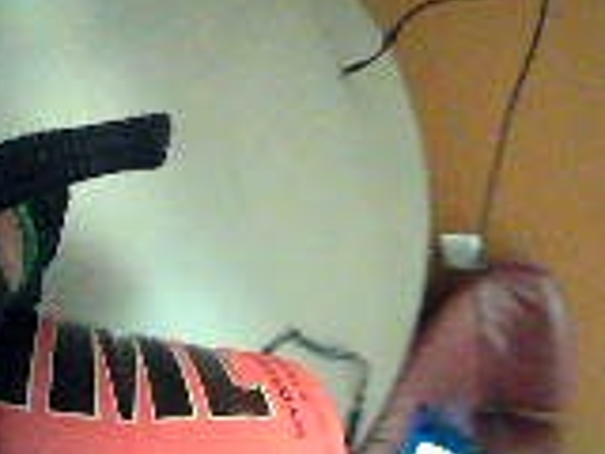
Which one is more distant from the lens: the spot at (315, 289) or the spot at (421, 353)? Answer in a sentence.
That would be the spot at (421, 353).
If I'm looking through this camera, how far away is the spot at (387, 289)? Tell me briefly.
48.3 cm or so.
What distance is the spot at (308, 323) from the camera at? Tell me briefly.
Around 36.4 cm.
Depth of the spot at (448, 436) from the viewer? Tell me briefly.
Maybe 48.7 cm.
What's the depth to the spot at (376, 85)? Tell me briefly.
Maybe 48.5 cm.
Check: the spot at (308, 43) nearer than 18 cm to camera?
No
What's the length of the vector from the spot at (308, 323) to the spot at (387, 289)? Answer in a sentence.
That's roughly 18.8 cm.
